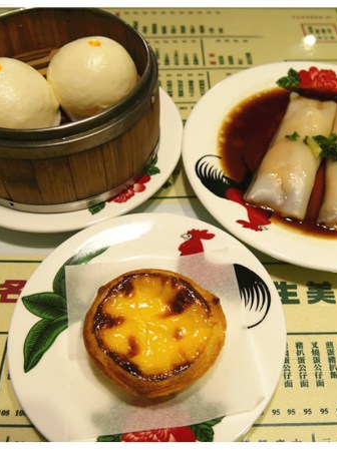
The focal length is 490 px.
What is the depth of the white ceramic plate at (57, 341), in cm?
30.3
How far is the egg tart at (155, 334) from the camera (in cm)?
29.1
